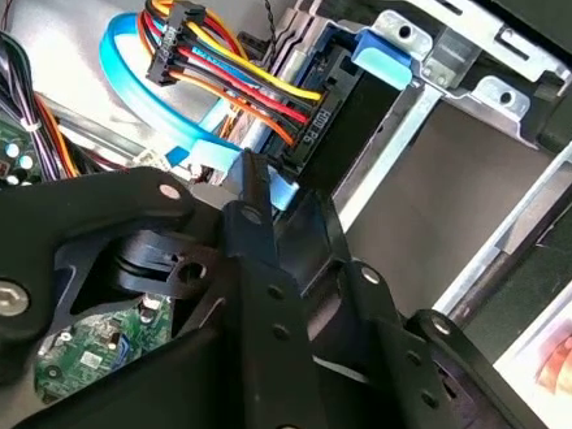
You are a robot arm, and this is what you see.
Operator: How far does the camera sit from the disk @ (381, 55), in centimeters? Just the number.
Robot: 14.4
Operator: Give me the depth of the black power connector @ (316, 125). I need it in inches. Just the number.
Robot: 5.9
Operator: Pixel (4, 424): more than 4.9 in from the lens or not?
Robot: No.
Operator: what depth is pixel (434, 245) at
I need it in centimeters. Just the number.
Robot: 23.0
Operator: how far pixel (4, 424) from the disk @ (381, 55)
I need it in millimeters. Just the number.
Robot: 124
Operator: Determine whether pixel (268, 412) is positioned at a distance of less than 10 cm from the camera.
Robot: Yes.
